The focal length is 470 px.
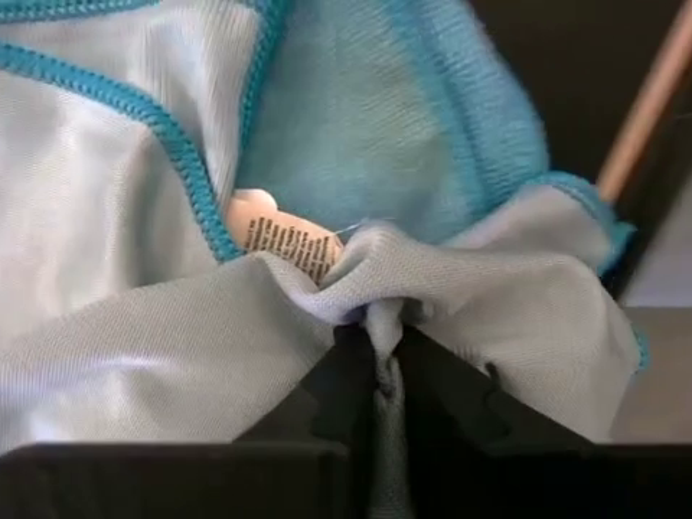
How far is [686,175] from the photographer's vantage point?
13.5cm

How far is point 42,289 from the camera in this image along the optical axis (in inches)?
4.75

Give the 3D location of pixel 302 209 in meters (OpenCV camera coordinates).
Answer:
(-0.012, -0.013, 0.122)

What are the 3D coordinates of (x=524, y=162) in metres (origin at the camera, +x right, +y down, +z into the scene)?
(0.045, -0.025, 0.118)

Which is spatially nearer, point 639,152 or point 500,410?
point 500,410

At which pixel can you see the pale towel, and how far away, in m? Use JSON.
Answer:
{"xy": [381, 306], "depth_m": 0.098}

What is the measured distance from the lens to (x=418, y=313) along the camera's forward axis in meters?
0.103

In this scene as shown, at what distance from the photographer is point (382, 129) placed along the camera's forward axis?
118mm

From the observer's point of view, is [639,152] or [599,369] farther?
[639,152]

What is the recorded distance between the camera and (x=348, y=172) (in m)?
0.120

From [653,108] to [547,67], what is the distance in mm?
33

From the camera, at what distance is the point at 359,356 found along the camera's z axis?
0.086 meters

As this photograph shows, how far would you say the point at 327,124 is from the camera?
119mm

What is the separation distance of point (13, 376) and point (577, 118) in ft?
0.520

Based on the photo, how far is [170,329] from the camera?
106 mm

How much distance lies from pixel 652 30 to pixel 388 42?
0.234 feet

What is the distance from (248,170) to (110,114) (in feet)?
0.118

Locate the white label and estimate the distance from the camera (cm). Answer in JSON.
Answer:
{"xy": [286, 237], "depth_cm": 11.5}

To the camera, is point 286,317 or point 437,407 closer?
point 437,407
